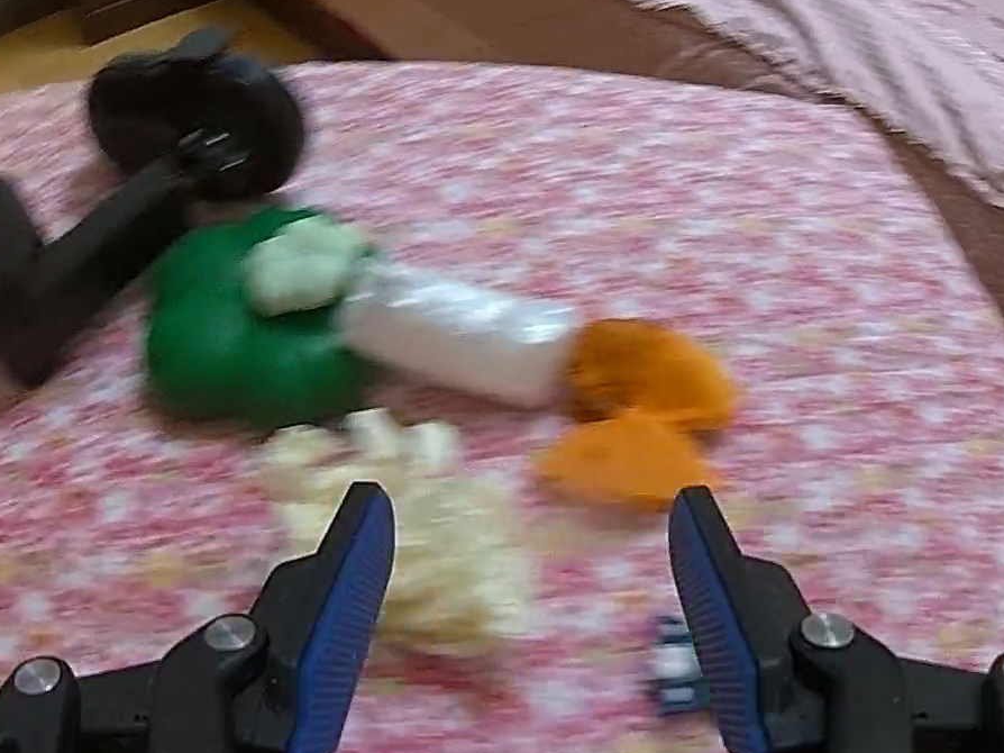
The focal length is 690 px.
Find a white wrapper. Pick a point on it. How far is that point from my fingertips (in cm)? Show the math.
Where the fingertips would meet: pixel (539, 503), depth ≈ 13.1 cm
White wrapper: pixel (489, 343), depth ≈ 20.9 cm
Ahead = object depth − fingertip depth = 20.9 − 13.1 = 7.8 cm
Right of the fingertips ≈ -1.5 cm
Down from the fingertips ≈ -2.9 cm
Straight-line distance = √(ahead² + right² + down²) = √(7.8² + (-1.5)² + (-2.9)²) = 8.5 cm
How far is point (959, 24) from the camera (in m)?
0.796
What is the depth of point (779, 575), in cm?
8.9
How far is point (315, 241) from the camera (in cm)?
21.5
